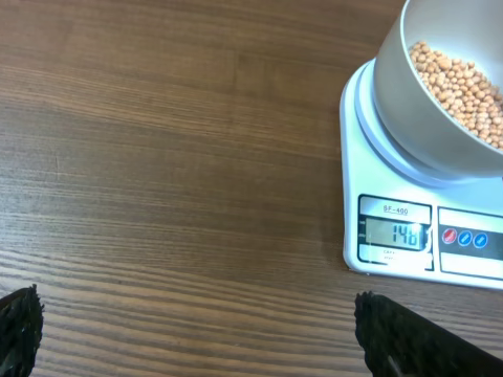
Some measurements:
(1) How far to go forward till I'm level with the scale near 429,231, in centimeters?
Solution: 16.5
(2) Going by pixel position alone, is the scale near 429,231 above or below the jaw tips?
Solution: Above
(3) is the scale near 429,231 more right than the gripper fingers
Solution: Yes
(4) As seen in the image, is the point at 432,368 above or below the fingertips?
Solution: Below
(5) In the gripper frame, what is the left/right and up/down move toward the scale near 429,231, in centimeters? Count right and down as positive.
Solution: [18.4, 8.3]
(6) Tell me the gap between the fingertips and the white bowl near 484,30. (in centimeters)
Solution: 36.2
